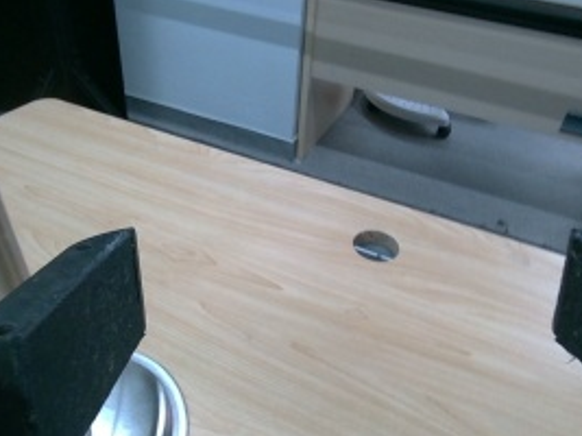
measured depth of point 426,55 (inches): 53.8
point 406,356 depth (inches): 15.5
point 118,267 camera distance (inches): 3.4
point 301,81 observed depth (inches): 61.7
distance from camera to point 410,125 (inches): 81.1
